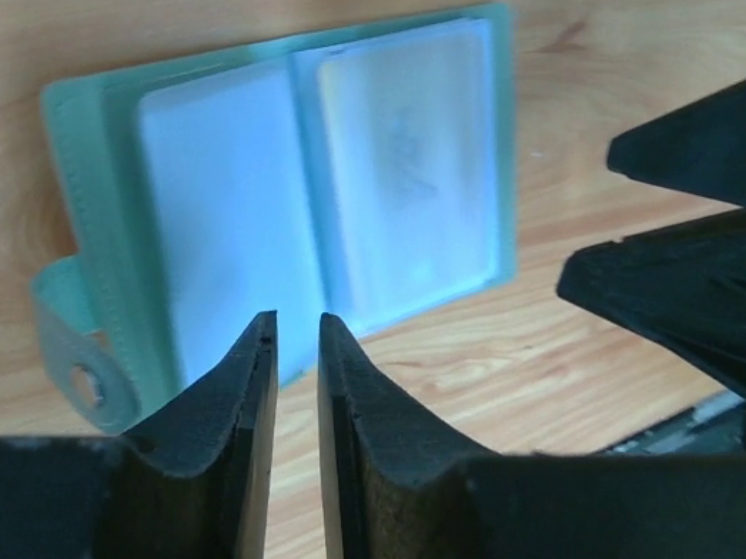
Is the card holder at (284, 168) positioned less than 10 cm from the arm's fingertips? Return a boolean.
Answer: true
